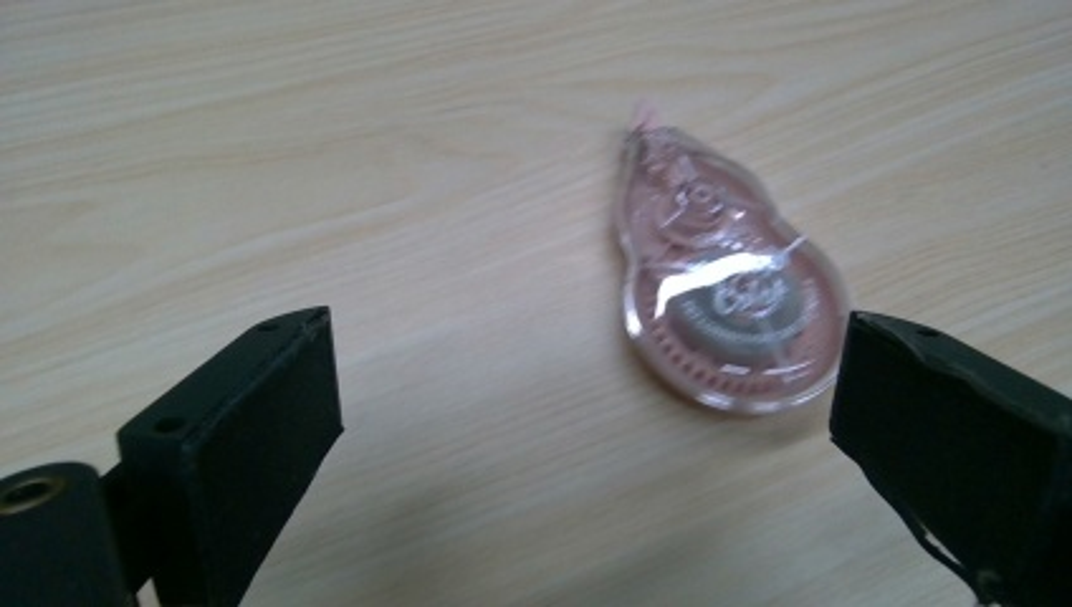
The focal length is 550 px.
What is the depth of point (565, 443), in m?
0.125
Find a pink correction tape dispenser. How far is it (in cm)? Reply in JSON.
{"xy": [734, 302], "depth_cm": 12.5}
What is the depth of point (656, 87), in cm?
18.4
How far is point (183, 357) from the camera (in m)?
0.133
